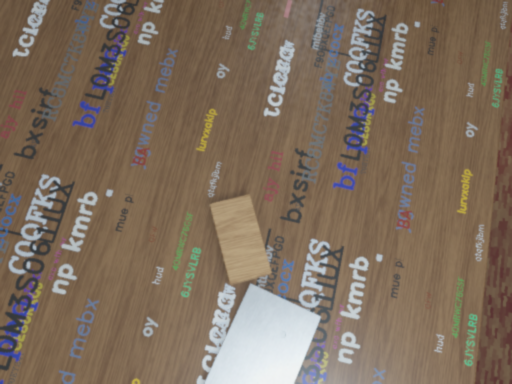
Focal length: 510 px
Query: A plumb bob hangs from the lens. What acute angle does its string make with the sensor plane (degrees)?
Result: Approximately 73°
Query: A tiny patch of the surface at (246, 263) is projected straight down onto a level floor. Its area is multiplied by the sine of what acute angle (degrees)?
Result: Approximately 90°
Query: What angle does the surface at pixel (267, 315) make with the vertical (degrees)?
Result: Approximately 90°
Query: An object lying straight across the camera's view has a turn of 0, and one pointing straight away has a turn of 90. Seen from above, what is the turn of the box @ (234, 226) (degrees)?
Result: Approximately 75°
